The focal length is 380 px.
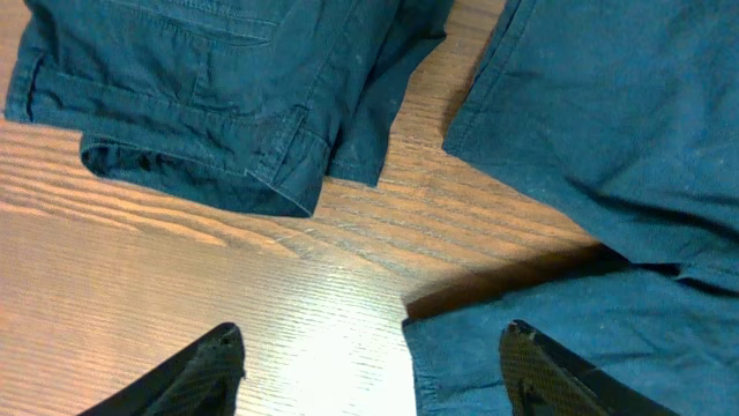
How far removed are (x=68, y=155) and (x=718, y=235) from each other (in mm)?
513

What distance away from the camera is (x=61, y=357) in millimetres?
316

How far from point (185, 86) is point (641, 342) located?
385mm

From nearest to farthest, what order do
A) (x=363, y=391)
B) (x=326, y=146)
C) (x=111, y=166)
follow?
(x=326, y=146), (x=111, y=166), (x=363, y=391)

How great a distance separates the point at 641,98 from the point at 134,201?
1.319 ft

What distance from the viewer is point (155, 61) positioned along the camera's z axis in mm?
264

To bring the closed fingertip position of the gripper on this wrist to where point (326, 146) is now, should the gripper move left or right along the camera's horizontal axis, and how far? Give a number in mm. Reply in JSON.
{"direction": "left", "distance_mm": 27}

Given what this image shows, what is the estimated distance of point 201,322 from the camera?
0.306m

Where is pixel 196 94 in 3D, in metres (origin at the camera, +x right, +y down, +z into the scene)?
(-0.127, -0.083, 0.270)

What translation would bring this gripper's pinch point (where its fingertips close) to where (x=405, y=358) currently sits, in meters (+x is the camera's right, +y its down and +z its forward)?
(0.027, 0.085, 0.199)

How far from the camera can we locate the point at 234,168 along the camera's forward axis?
10.69 inches

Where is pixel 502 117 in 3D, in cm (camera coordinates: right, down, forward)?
(9.8, -6.9, 28.2)

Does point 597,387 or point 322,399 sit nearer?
point 597,387

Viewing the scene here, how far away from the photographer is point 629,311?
27.3 centimetres

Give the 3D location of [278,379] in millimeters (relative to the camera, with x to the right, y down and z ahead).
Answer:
(-76, 139, 303)

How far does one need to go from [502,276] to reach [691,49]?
0.209 m

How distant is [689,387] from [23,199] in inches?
21.78

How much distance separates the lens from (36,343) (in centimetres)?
31.8

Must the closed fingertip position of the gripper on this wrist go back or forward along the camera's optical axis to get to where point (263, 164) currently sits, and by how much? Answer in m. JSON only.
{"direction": "forward", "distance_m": 0.124}

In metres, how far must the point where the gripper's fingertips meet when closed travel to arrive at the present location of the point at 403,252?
0.199

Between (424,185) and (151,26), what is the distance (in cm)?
22.7

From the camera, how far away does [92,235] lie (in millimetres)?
312

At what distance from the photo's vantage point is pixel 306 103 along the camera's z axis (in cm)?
22.5

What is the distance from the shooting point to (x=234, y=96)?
0.273 meters

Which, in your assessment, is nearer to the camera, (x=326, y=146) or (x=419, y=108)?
(x=326, y=146)

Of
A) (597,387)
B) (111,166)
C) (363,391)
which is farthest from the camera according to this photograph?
(363,391)

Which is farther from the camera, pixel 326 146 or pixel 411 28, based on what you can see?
pixel 411 28
